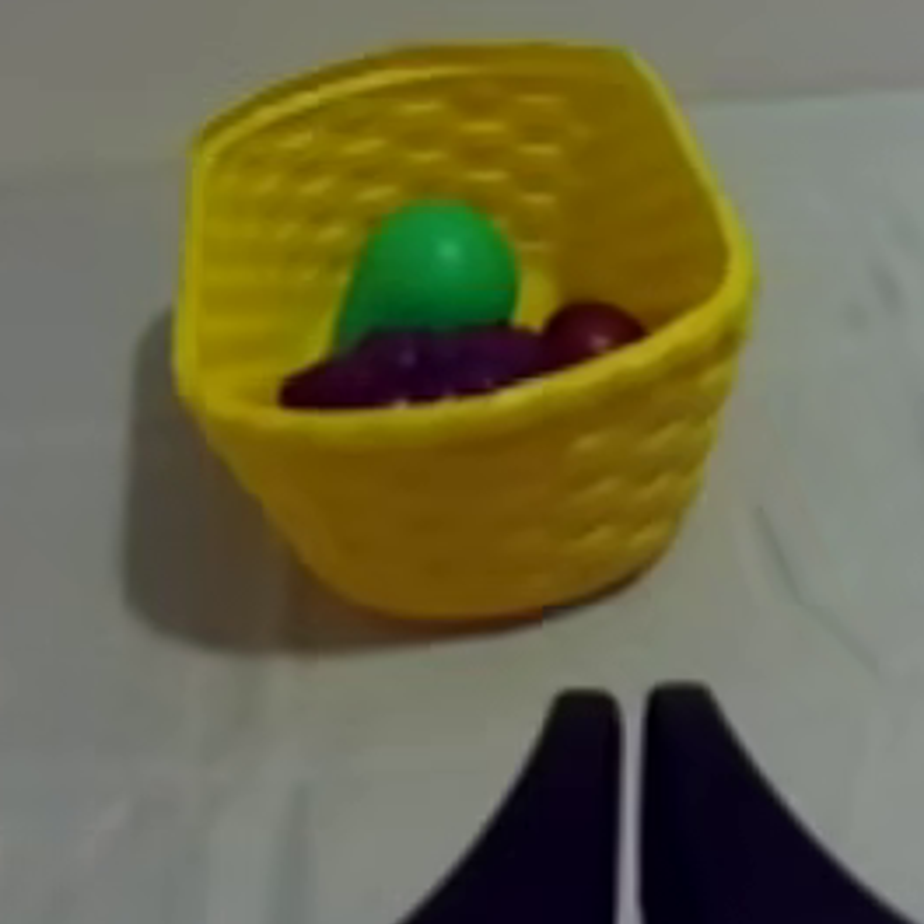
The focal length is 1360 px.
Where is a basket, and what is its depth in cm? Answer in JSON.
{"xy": [463, 505], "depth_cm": 41.3}
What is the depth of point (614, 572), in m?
0.46
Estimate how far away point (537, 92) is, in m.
0.57
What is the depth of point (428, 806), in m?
0.41
